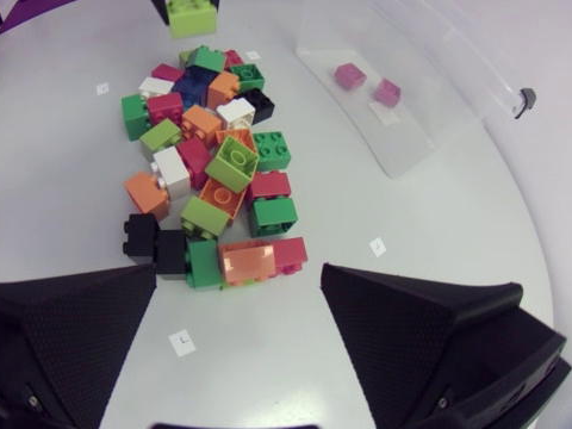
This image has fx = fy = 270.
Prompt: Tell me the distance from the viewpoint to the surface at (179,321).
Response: Around 0.183 metres.

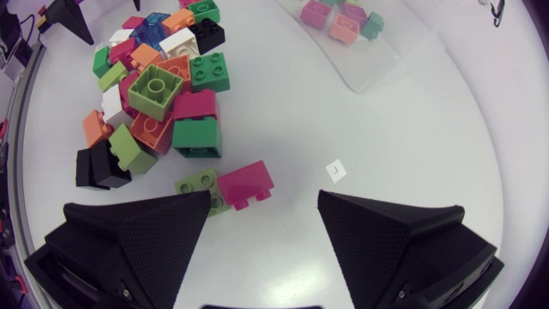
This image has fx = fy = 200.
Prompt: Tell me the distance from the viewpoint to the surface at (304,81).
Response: Around 0.183 metres.

